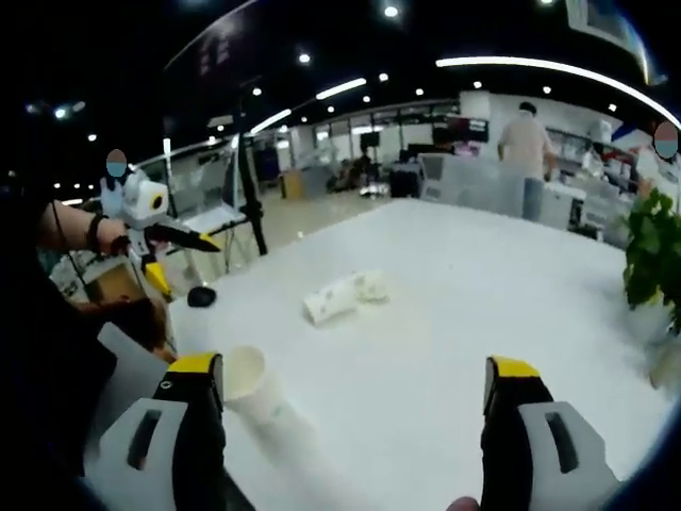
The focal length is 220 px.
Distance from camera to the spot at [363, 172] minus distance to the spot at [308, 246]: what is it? Approx. 14.8 ft.
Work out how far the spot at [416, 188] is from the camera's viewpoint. Approx. 13.7 ft.
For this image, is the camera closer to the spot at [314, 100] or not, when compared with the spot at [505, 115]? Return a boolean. False
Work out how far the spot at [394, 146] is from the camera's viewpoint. Approx. 16.4 ft.
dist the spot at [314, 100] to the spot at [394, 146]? Approx. 7.5 ft.
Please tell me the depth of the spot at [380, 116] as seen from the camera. Approx. 16.1 ft.
